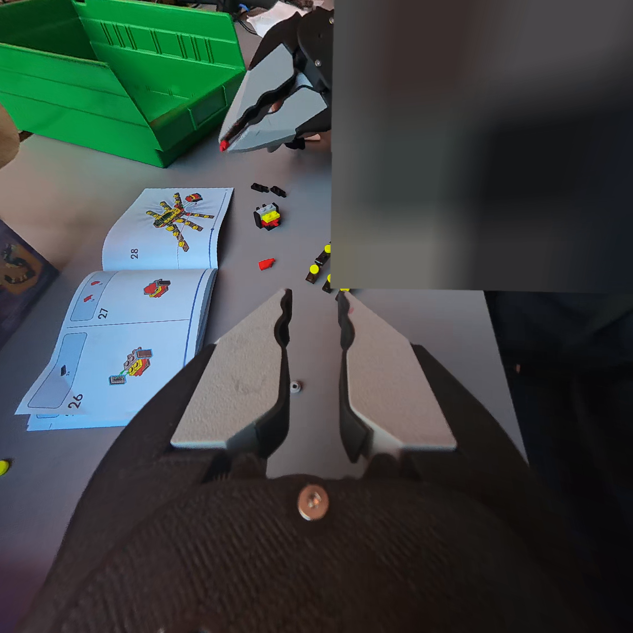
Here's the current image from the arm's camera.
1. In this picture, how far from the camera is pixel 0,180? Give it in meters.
Roughly 0.314 meters
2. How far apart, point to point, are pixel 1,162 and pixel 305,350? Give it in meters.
Roughly 0.327 meters
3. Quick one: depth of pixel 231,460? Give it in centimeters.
Roughly 6.4 centimeters
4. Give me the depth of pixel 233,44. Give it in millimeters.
Roughly 366 millimeters
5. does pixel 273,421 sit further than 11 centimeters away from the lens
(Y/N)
N
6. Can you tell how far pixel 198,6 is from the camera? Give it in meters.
Roughly 0.682 meters
